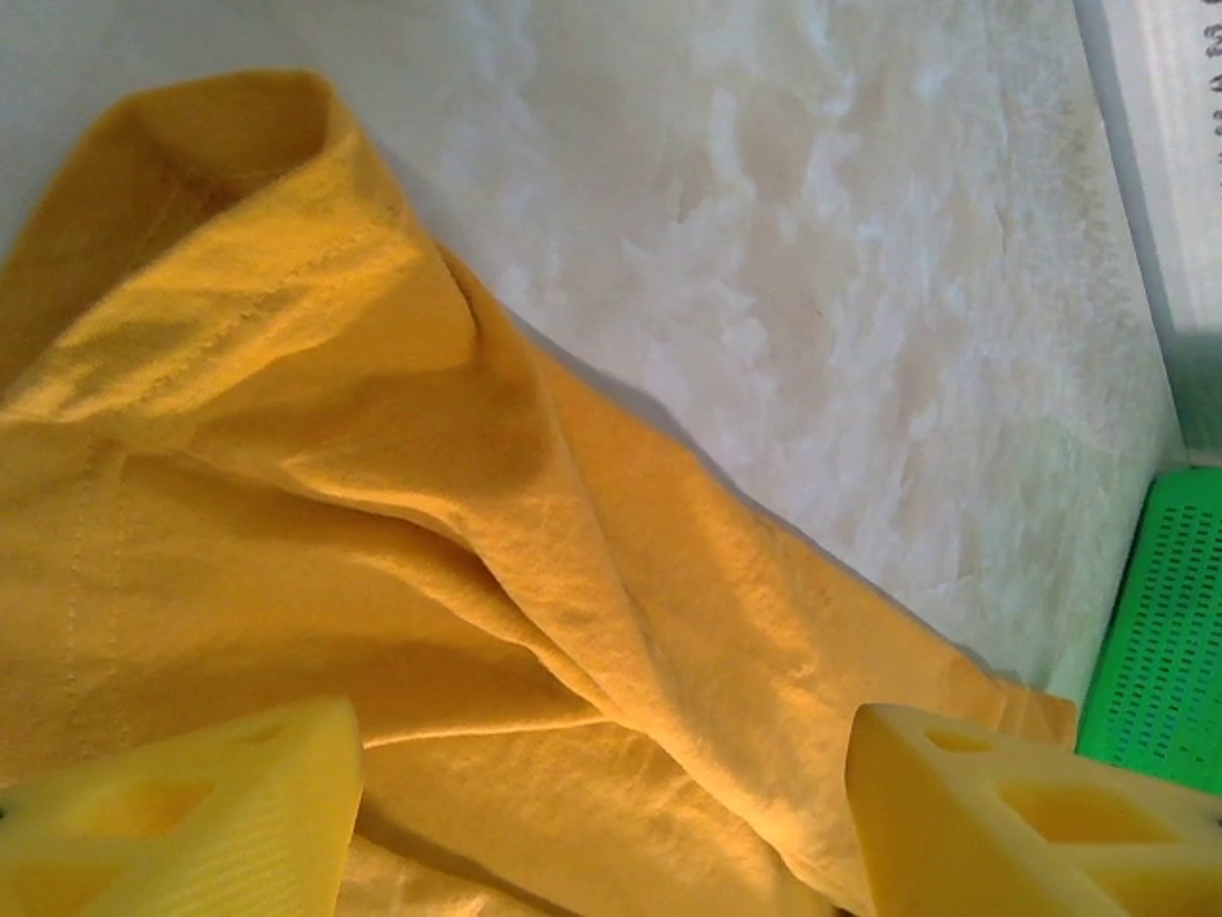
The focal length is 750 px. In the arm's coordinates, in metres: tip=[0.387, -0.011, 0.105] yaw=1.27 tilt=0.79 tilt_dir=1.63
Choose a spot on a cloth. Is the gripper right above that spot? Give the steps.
Cloth: at (298, 472)
Spot straight below the gripper: (327, 576)
Gap right in the picture ≈ -0.006 m
Gap up in the picture ≈ 0.023 m
Picture right, in the arm's axes = (cos(yaw), sin(yaw)) = (cos(1.27), sin(1.27)) = (0.296, 0.955)
Picture up, in the arm's axes = (-sin(yaw), cos(yaw)) = (-0.955, 0.296)
Move = gap right × picture right + gap up × picture up = -0.006 × (0.296, 0.955) + 0.023 × (-0.955, 0.296) = (-0.024, 0.001) m
Target = tip + move = (0.387, -0.011) + (-0.024, 0.001) = (0.363, -0.010) m
Distance to move = √((-0.024)² + 0.001²) = 0.024 m
Lined up (within 0.02 m)? 0.024 ≥ 0.02, so no
